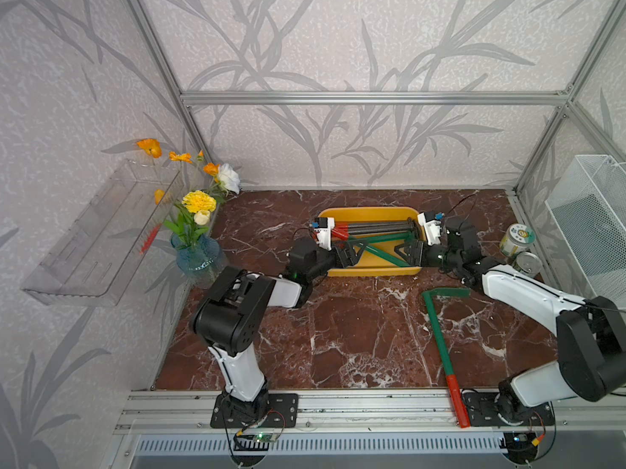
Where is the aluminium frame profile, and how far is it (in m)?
(190, 99), 0.950 m
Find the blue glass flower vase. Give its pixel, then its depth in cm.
(197, 257), 89.1 cm
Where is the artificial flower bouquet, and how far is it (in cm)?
(200, 200), 77.2 cm
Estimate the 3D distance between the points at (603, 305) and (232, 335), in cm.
56.2
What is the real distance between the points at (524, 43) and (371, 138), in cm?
51.9
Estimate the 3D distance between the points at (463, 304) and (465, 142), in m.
0.568
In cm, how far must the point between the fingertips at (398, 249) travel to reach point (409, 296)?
17.8
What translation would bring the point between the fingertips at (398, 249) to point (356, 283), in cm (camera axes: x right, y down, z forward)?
-11.8, 11.8, 11.1
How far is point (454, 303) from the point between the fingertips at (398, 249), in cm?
25.3
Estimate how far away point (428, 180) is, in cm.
125.4
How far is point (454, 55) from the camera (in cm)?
89.0
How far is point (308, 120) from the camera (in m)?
1.048
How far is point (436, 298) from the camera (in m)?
0.938
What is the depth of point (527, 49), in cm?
87.7
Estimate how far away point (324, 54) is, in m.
0.886
